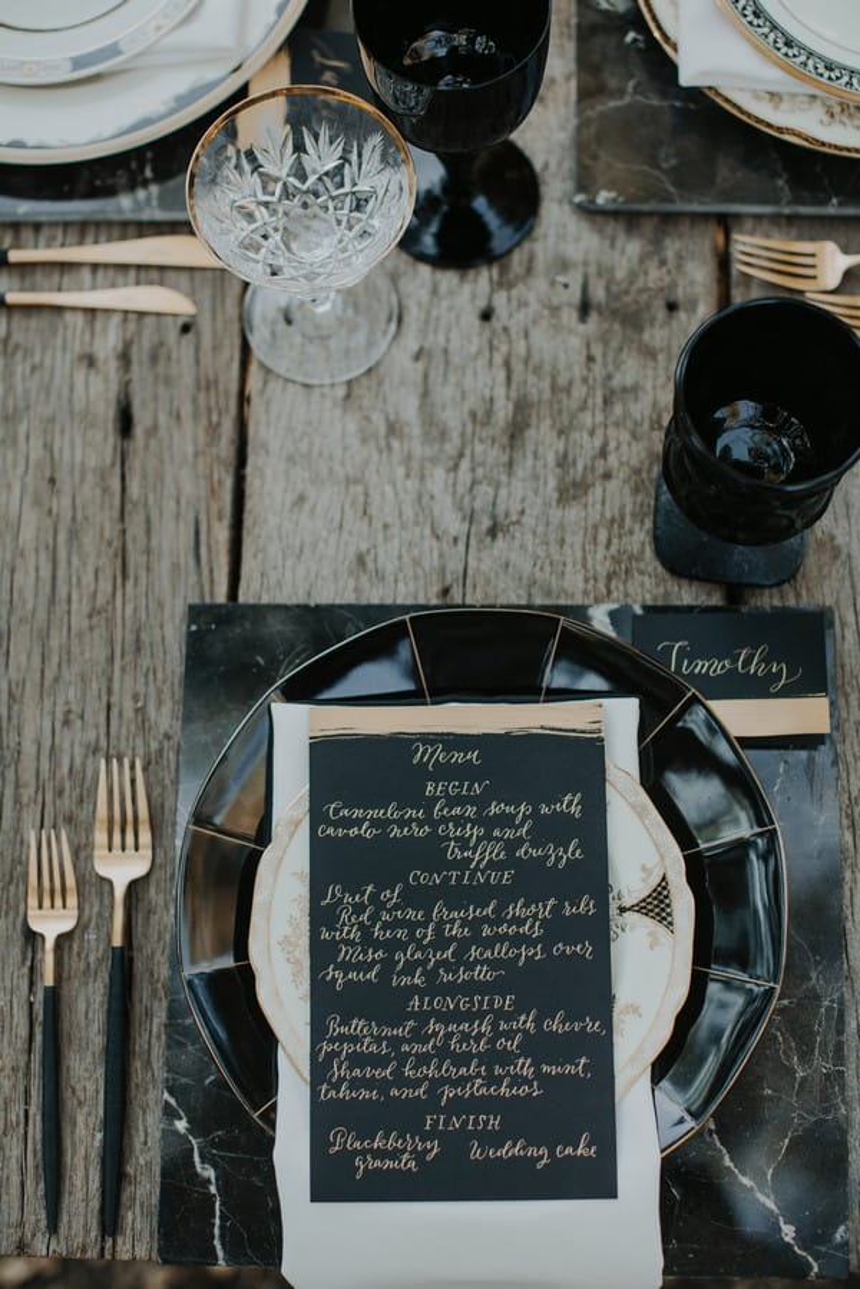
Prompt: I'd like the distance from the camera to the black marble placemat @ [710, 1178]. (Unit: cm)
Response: About 77.6 centimetres.

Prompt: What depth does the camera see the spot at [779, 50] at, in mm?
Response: About 802 millimetres.

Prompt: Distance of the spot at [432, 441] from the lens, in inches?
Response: About 33.7 inches.

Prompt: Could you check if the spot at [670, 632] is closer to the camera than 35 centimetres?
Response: No.

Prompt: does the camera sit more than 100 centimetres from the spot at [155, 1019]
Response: No.

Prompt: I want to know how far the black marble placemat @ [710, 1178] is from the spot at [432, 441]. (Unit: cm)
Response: About 37.6 centimetres.

